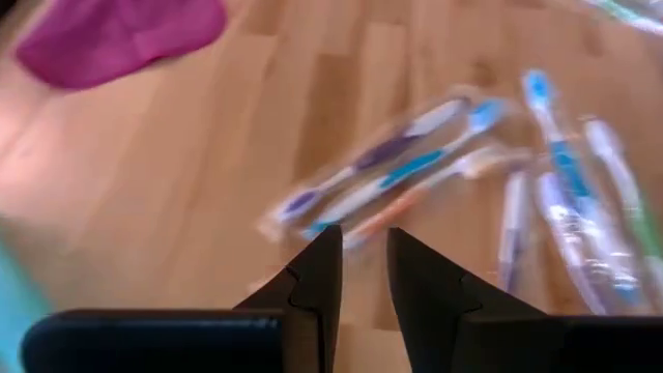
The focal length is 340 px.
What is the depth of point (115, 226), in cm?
23.1
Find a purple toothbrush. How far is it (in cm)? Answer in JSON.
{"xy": [297, 203], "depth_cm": 23.8}
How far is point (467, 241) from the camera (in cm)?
22.6
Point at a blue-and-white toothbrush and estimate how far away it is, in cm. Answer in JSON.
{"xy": [611, 250], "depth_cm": 21.4}
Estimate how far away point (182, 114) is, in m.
0.28
